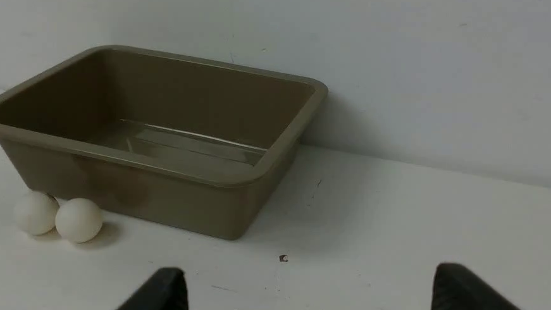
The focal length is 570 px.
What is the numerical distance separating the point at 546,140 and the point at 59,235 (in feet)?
1.663

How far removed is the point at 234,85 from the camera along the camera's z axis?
67.3 centimetres

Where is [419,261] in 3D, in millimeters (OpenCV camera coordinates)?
(131, 97, 519)

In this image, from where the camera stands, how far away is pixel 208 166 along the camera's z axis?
664 mm

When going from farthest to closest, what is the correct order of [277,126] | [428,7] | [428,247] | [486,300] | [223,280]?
[277,126] > [428,7] > [428,247] > [223,280] > [486,300]

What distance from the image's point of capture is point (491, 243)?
1.779 feet

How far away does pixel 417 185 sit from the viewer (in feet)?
2.064

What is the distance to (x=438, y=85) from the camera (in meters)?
0.619

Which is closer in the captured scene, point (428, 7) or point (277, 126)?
point (428, 7)

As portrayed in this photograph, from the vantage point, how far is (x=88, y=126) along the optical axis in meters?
0.713

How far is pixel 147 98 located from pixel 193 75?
0.263 feet

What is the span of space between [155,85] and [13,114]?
0.170 meters

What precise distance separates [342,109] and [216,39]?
17.2 centimetres

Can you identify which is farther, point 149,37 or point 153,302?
point 149,37

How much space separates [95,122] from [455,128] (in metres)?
0.434

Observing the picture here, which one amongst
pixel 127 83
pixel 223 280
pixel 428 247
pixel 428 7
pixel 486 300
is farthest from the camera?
pixel 127 83

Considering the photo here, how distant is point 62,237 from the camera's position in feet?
1.789

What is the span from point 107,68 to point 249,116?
0.193 m

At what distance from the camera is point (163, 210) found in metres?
0.544

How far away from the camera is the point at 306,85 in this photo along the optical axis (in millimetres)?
636

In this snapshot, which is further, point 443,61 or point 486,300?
point 443,61

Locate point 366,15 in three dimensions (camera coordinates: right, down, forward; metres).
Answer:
(0.097, -0.148, 0.607)

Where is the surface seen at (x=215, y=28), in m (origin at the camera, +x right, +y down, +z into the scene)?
(-0.071, -0.149, 0.679)
